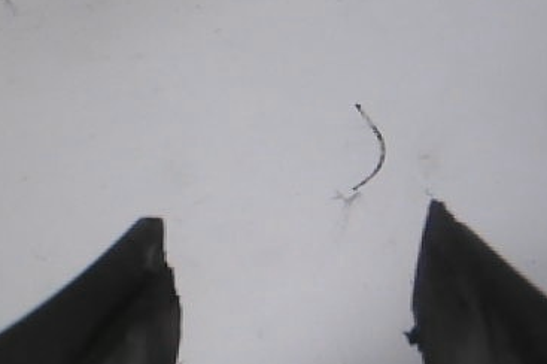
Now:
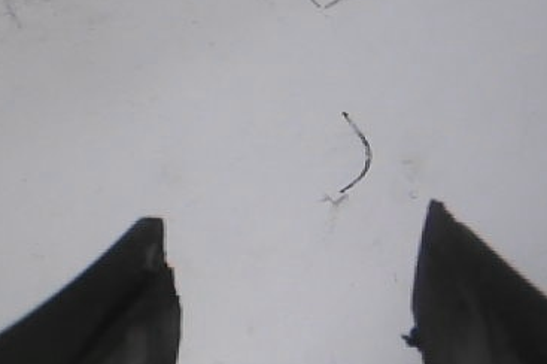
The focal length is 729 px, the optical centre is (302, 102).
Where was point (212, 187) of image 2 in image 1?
[219, 184]
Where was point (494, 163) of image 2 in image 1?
[514, 158]
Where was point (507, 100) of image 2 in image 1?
[529, 90]
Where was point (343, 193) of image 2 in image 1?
[356, 190]
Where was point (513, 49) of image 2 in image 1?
[536, 34]
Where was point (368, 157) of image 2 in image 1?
[383, 152]
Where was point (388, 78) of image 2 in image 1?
[403, 66]
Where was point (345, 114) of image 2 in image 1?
[357, 105]
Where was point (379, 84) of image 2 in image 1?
[393, 73]
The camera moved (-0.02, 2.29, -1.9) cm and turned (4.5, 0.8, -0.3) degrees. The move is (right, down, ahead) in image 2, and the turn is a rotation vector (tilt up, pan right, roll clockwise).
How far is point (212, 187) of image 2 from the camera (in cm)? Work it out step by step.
Same point in image 1: (219, 184)
Lens distortion: small
Without the rotation = (219, 184) rotated by (-4.5, -0.8, 0.3) degrees = (207, 242)
Shift in y = 242 - 187 = 55 px
Pixels from centre = 242 - 102 = 140 px
Depth = (focal length · move down - pixels from centre · move ahead) / shift = (729 · 2.29 - 140 · (-1.9)) / 55 = (1669.41 - (-266)) / 55 = 1935.41 / 55 = 35.2 cm
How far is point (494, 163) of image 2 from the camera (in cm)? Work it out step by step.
Same point in image 1: (514, 158)
Lens distortion: small
Without the rotation = (514, 158) rotated by (-4.5, -0.8, 0.3) degrees = (504, 217)
Shift in y = 217 - 163 = 54 px
Pixels from centre = 217 - 102 = 115 px
Depth = (focal length · move down - pixels from centre · move ahead) / shift = (729 · 2.29 - 115 · (-1.9)) / 54 = (1669.41 - (-218.5)) / 54 = 1887.91 / 54 = 35.0 cm
